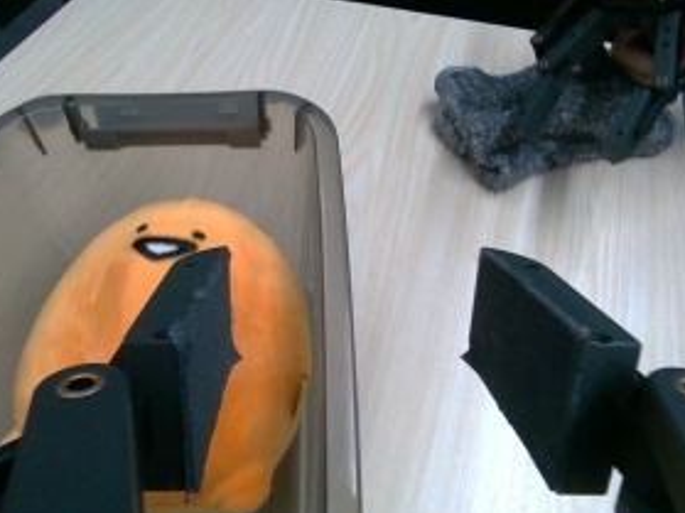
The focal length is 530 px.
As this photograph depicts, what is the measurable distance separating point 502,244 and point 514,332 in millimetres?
288

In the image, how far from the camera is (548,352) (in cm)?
8.0

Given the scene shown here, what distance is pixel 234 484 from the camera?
0.20 meters

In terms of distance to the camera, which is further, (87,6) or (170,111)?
(87,6)

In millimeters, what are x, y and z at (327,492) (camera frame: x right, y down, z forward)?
(-4, 64, 146)

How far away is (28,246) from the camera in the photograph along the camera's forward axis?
0.26 meters

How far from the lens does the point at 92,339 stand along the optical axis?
20.3 cm

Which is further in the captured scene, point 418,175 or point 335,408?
point 418,175

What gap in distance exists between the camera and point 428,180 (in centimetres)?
40.1

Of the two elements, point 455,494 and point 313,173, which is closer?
point 313,173

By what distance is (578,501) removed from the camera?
272mm

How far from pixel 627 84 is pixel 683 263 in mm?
136

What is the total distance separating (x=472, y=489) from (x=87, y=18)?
55.1 cm

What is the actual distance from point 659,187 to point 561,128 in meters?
0.09

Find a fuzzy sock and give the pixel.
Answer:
(546,131)

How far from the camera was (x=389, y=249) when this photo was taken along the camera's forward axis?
1.189ft

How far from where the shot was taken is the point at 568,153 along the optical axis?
40.4cm

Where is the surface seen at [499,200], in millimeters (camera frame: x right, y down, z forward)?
(112, -41, 392)
